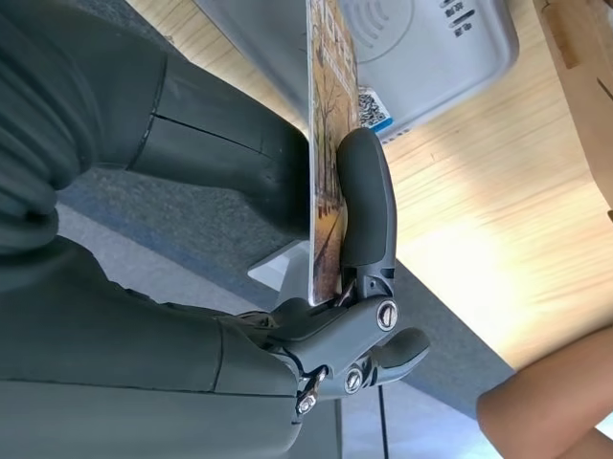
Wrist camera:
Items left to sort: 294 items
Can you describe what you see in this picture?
Dark robotic fingers hold a thin printed item with a tree scene on it, near a grey plastic object on a light wooden table, with part of a person's arm at the lower right.
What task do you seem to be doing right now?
I seem to be picking up or moving a thin, flat printed item over a wooden table.
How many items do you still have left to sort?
I have 294 items left to sort.
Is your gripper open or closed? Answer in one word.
Closed
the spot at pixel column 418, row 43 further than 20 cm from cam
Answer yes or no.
No.
